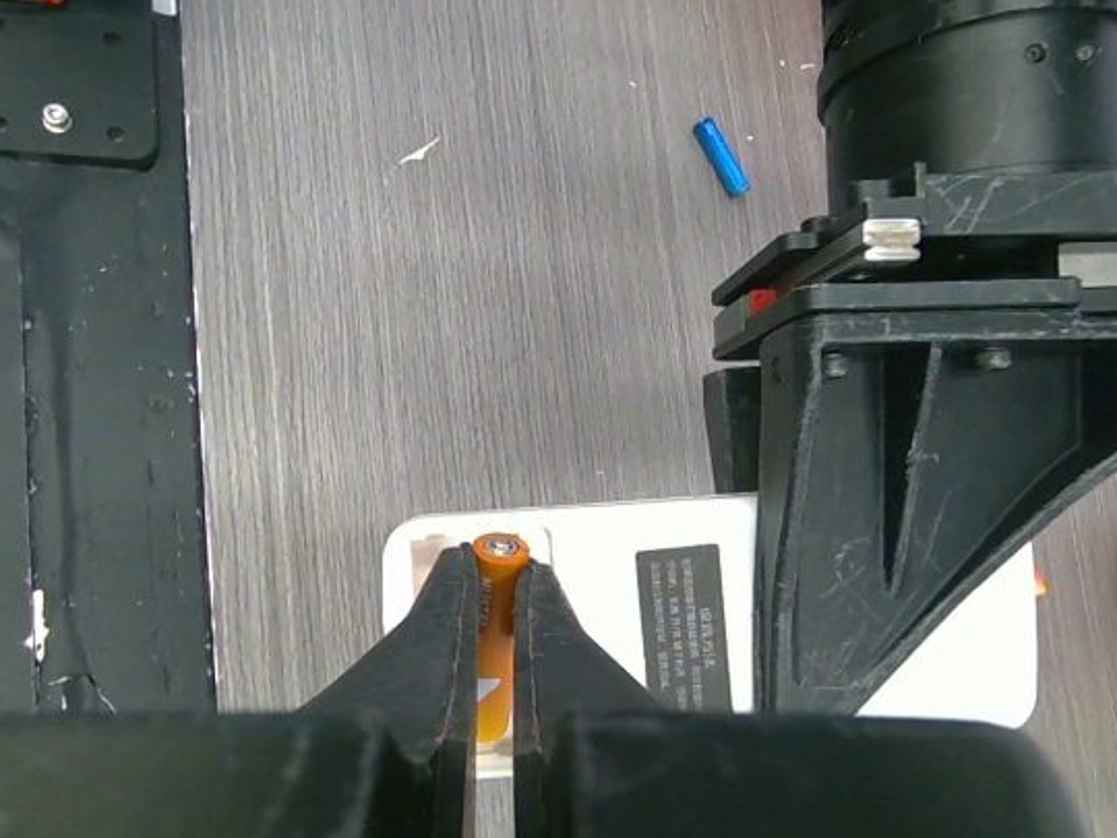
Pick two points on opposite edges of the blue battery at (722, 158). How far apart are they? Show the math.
Real size: about 4.4 cm
Opposite edges: (700, 120), (743, 193)
Size in the image = sqrt((743 - 700)^2 + (193 - 120)^2) = 85 px
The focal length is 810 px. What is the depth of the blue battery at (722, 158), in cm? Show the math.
Distance = focal length * real size / size in the image = 810 * 4.4 / 85 = 41.9 cm
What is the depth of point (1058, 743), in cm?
46.0
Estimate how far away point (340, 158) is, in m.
0.355
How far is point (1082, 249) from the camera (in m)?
0.140
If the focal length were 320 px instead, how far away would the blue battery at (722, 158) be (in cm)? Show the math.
Distance = focal length * real size / size in the image = 320 * 4.4 / 85 = 16.6 cm
